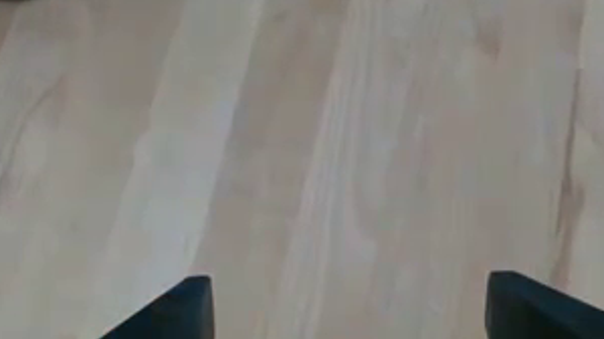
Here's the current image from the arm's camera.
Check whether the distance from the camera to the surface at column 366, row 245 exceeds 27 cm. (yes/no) yes
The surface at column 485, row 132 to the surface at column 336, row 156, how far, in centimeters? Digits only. 8.6
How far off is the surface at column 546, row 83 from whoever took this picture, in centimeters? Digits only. 38.3
